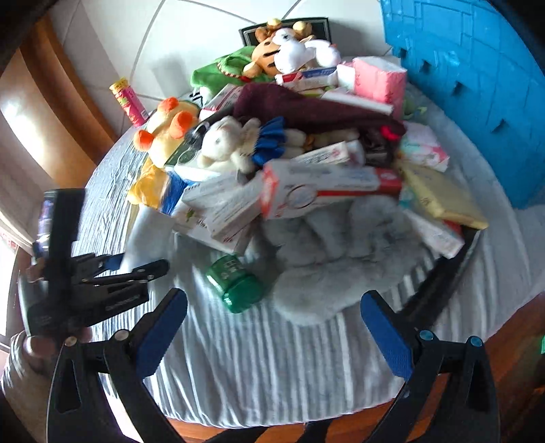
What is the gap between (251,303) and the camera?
0.18m

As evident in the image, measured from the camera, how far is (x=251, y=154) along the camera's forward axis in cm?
19.3

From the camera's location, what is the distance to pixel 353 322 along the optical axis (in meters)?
0.17

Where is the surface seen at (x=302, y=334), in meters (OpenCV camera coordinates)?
(0.027, 0.093, 0.170)

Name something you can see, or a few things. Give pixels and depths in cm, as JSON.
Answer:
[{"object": "green jar", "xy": [235, 283], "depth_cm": 17.0}, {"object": "grey furry cloth", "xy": [340, 259], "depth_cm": 15.2}]

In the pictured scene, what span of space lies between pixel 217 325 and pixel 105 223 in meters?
0.33

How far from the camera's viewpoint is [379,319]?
85 millimetres

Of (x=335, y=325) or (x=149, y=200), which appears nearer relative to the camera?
(x=335, y=325)

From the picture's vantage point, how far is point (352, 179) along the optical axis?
153 mm

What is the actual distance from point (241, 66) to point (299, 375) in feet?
1.77

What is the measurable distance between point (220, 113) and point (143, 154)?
319 mm

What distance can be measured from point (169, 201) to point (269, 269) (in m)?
0.17

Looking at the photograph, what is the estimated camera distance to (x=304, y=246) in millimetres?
164

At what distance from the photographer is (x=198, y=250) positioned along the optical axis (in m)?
0.23

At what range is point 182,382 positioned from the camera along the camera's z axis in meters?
0.16

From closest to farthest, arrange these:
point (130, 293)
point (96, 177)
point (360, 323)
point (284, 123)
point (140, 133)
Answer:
point (130, 293) < point (360, 323) < point (284, 123) < point (140, 133) < point (96, 177)

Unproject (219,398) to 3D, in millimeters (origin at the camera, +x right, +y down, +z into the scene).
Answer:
(-52, 162, 150)

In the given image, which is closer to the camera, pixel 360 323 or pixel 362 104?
pixel 360 323
